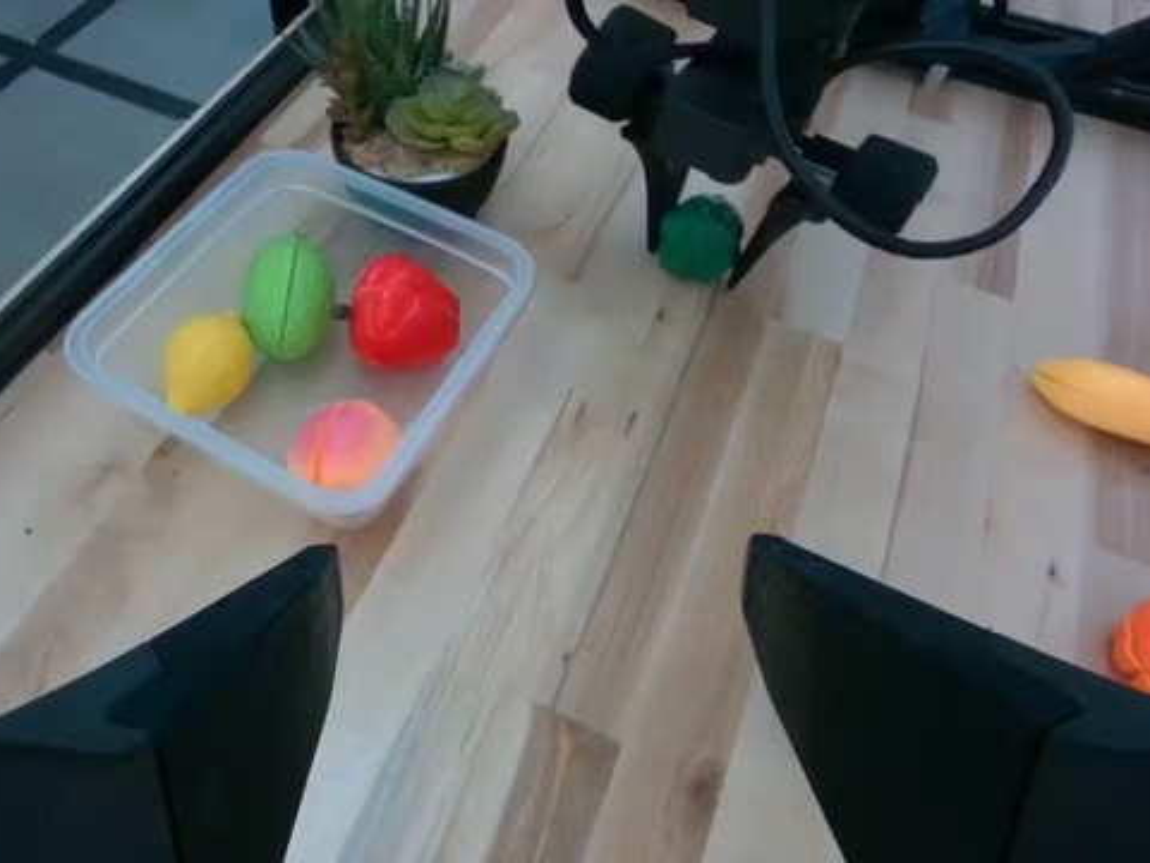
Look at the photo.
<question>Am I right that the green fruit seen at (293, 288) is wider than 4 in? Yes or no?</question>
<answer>No.</answer>
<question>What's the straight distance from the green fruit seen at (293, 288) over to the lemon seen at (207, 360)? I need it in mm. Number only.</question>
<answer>57</answer>
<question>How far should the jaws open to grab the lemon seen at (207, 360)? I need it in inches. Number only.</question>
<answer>1.6</answer>
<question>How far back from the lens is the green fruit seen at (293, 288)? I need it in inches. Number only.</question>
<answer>15.6</answer>
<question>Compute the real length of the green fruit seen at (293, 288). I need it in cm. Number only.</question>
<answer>6.5</answer>
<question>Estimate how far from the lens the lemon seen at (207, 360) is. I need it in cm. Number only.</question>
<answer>38.0</answer>
